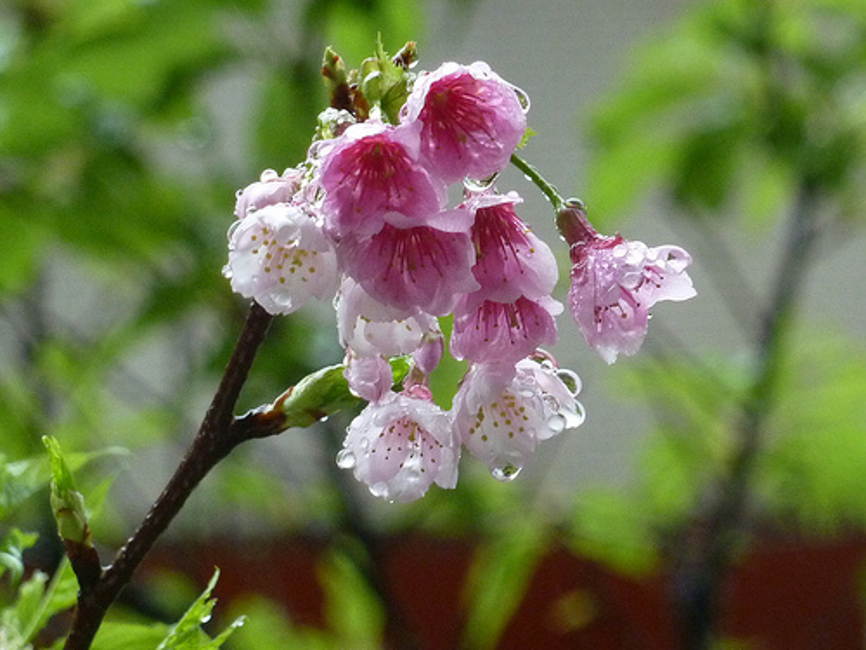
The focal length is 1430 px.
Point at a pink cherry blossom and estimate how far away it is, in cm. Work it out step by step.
Position in the image: (619, 285)
Opposite edges: (574, 207), (645, 335)
Apparent size = sqrt((645 - 574)**2 + (335 - 207)**2) = 146 px
True size ~ 2.5 cm
Depth = focal length * true size / apparent size = 1430 * 2.5 / 146 = 24.5 cm
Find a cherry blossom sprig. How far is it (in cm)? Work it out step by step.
Position in the image: (439, 269)
Opposite edges: (324, 61), (542, 439)
Apparent size = sqrt((542 - 324)**2 + (439 - 61)**2) = 436 px
True size ~ 6.9 cm
Depth = focal length * true size / apparent size = 1430 * 6.9 / 436 = 22.6 cm
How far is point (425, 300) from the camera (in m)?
0.22
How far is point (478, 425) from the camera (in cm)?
24.0
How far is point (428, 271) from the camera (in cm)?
21.9
